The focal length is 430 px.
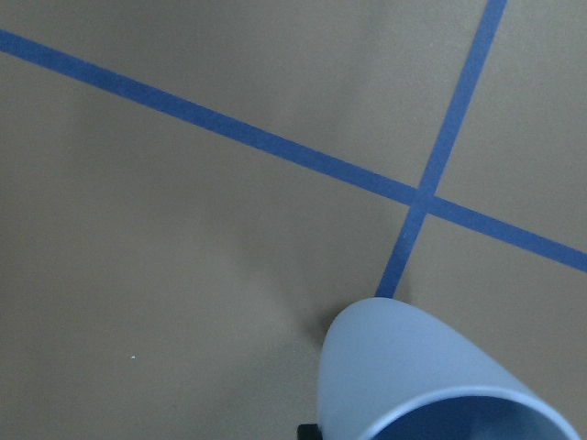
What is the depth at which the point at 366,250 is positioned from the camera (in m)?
0.231

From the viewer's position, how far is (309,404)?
0.238 meters

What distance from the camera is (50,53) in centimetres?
20.8

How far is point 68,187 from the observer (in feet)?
0.709

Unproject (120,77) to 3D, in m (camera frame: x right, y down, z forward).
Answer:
(-0.086, -0.072, 0.212)

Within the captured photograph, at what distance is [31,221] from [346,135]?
16.7 centimetres

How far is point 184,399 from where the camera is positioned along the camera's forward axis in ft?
0.765

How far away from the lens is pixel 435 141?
22.7 centimetres

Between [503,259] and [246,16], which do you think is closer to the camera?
[246,16]

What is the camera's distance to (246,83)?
216 millimetres

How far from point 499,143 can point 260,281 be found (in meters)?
0.148

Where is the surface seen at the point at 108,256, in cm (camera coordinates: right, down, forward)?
(-9.6, 1.7, 22.1)

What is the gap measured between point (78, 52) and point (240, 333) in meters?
0.164

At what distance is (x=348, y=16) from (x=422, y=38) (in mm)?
40

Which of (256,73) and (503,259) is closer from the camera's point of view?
(256,73)

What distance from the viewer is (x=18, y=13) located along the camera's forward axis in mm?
205

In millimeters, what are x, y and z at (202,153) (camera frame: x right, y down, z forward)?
(-47, -35, 219)

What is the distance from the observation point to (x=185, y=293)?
0.227m

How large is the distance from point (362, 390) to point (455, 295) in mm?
115

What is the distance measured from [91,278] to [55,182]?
0.052 metres
